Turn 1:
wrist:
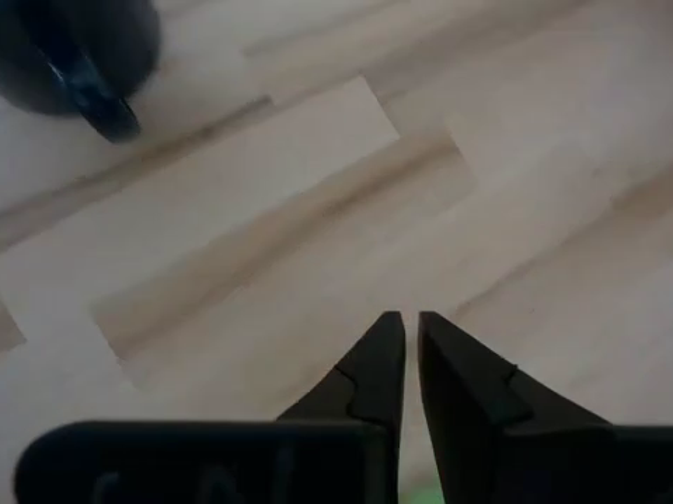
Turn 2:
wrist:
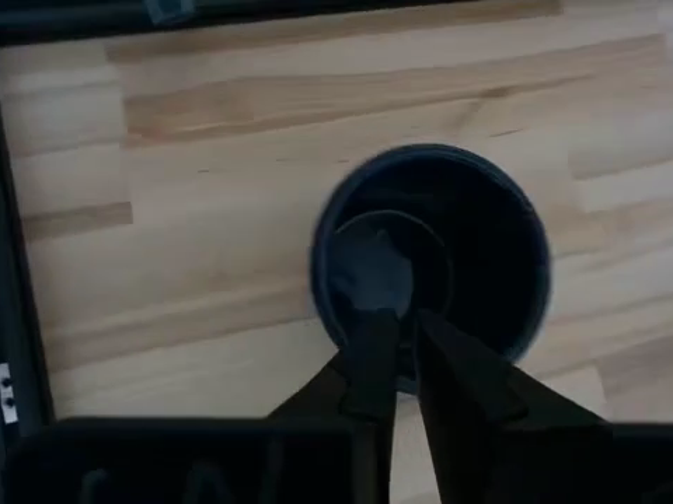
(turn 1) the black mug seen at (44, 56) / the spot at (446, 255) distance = 19.1 cm
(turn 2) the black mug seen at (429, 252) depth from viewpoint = 26.6 cm
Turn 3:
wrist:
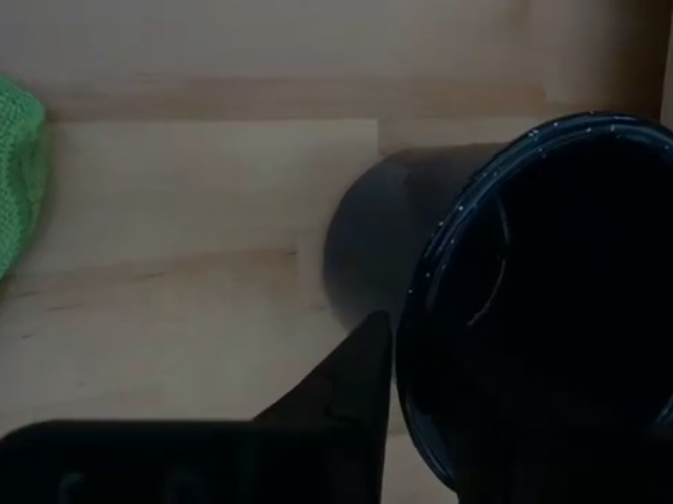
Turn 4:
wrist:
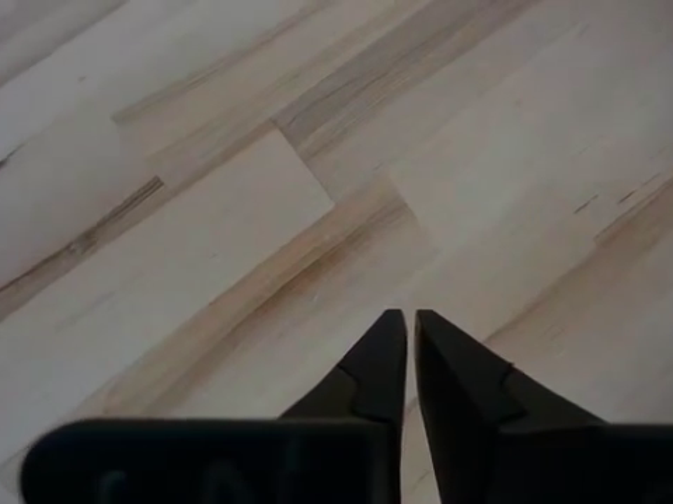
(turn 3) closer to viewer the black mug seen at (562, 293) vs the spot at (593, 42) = the black mug seen at (562, 293)
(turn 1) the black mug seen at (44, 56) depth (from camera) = 16.6 cm
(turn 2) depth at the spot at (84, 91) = 26.4 cm
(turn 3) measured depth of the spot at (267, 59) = 16.4 cm
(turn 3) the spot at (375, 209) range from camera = 18.7 cm
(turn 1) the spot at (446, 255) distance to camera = 24.1 cm
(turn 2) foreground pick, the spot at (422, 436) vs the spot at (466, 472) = the spot at (466, 472)
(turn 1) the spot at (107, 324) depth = 21.9 cm
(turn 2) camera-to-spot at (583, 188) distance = 29.4 cm
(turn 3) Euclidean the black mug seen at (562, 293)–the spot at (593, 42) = 12.0 cm
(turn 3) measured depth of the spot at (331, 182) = 18.0 cm
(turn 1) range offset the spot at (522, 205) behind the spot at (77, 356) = 3.3 cm
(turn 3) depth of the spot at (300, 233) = 18.1 cm
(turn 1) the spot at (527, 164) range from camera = 25.3 cm
